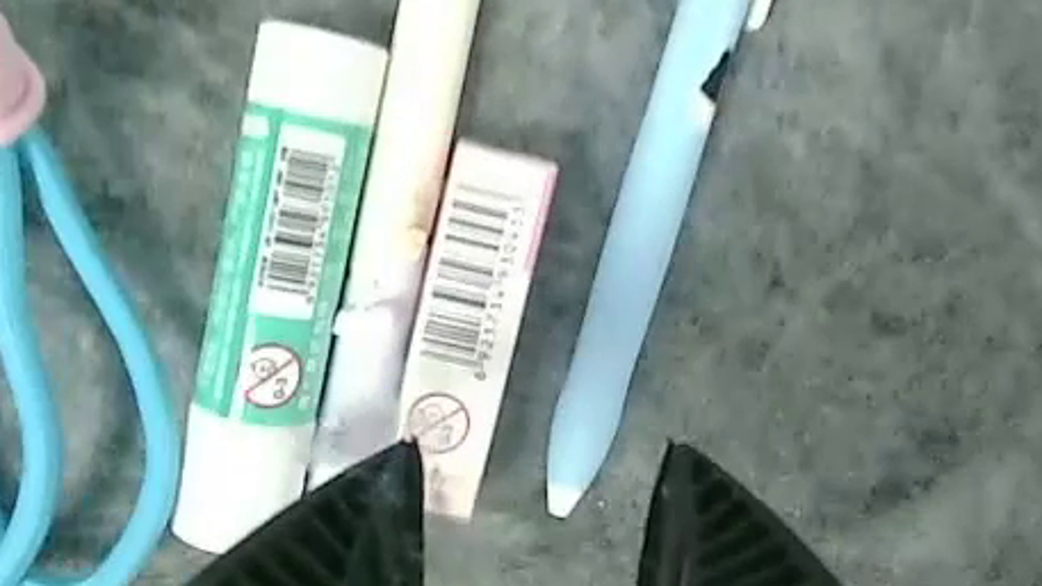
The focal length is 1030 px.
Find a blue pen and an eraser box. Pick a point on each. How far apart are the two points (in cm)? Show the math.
Blue pen: pixel (689, 137), depth ≈ 16.3 cm
Eraser box: pixel (475, 318), depth ≈ 16.0 cm
Difference in the image plane ≈ 4.4 cm
Depth difference = 16.3 - 16.0 = 0.3 cm
Distance = sqrt(difference in the image plane^2 + depth difference^2) = sqrt(4.4^2 + 0.3^2) = 4.4 cm
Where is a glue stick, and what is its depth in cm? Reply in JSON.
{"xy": [277, 283], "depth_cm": 15.5}
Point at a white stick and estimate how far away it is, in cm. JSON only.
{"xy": [429, 67], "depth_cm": 15.7}
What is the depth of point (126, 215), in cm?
16.8
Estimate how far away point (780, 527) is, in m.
0.113
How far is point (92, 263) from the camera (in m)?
0.159
